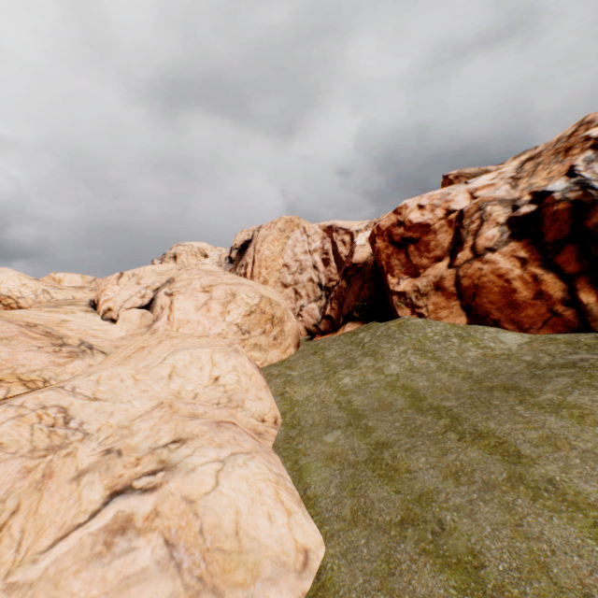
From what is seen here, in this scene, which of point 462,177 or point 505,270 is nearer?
point 505,270

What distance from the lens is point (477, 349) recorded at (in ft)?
61.3

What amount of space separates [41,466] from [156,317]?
22.2m

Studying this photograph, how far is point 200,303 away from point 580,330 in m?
27.4

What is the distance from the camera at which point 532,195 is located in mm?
19875

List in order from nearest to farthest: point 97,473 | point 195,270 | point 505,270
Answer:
point 97,473, point 505,270, point 195,270

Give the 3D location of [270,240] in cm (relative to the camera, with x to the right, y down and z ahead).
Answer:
(-652, -1337, 6844)

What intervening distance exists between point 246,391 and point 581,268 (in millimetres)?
20246

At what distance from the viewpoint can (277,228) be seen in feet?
227

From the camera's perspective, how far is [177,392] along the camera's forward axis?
13.8 m

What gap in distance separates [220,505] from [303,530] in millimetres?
2255

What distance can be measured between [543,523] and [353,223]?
52678 millimetres

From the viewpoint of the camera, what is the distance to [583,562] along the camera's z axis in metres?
5.88

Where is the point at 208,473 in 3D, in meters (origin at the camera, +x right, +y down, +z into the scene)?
(-2.53, 4.89, 8.40)

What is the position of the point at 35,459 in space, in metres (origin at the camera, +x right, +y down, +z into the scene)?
(-7.27, 4.41, 8.23)

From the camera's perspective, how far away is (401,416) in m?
13.4

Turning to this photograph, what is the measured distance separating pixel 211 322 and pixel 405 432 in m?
18.7

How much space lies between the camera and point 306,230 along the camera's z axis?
215 feet

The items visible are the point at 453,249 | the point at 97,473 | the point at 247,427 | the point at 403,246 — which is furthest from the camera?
the point at 403,246

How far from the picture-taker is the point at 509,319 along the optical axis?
65.2 ft

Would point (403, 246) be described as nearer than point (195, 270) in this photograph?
Yes

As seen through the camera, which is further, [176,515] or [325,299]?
[325,299]

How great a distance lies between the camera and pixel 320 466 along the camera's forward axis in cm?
1118
